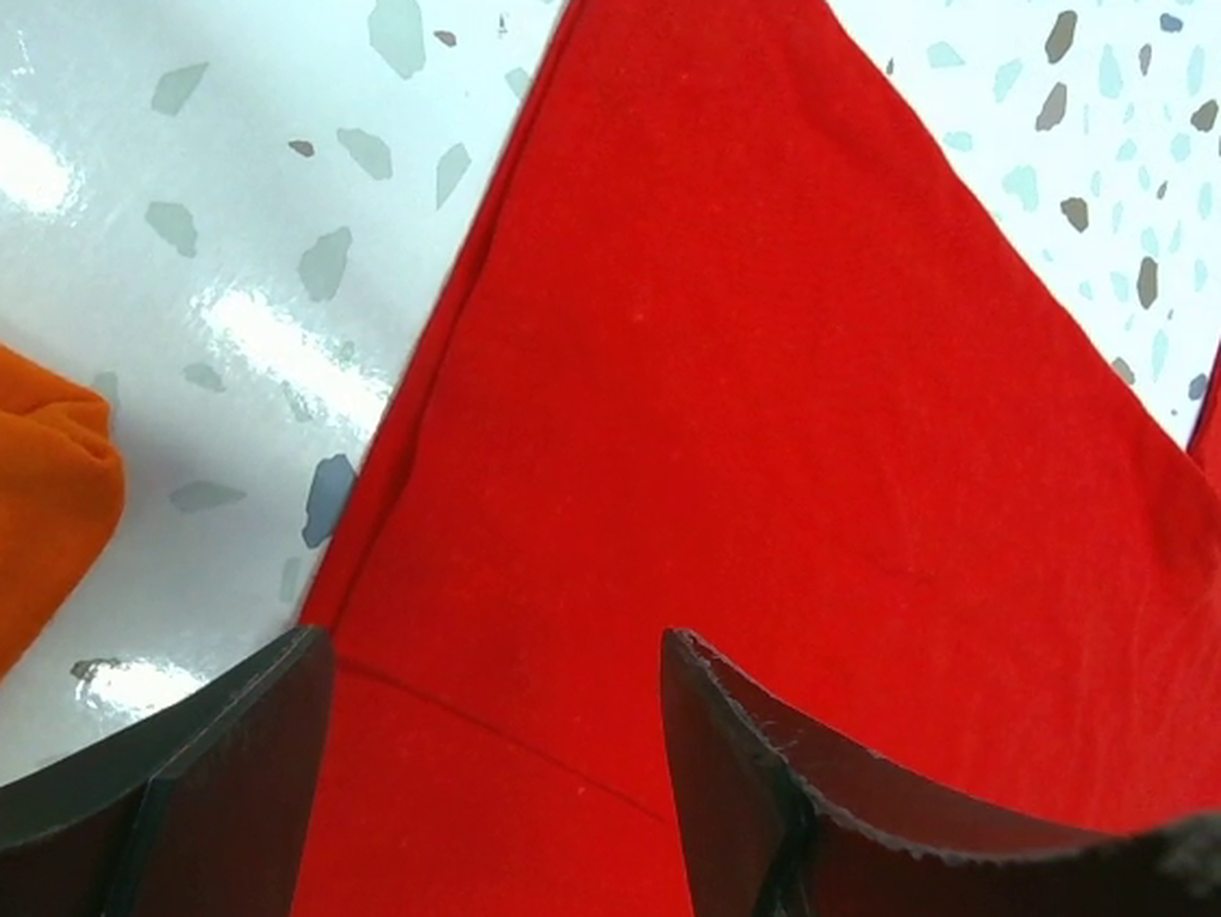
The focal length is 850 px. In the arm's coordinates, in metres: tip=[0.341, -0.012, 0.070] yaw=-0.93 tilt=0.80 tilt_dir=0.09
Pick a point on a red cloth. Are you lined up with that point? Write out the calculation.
Red cloth: pixel (746, 387)
Where the gripper would land, going straight down: (381, 566)
Error right in the picture ≈ 0.111 m
Error up in the picture ≈ 0.040 m
Picture right, in the arm's axes = (cos(yaw), sin(yaw)) = (cos(-0.93), sin(-0.93)) = (0.598, -0.802)
Picture up, in the arm's axes = (-sin(yaw), cos(yaw)) = (0.802, 0.598)
Move = error right * picture right + error up * picture up = 0.111 * (0.598, -0.802) + 0.040 * (0.802, 0.598) = (0.098, -0.065) m
Target = tip + move = (0.341, -0.012) + (0.098, -0.065) = (0.439, -0.077) m
Distance to move = sqrt(0.098^2 + (-0.065)^2) = 0.118 m
Lined up (within 0.02 m)? 0.118 >= 0.02, so no
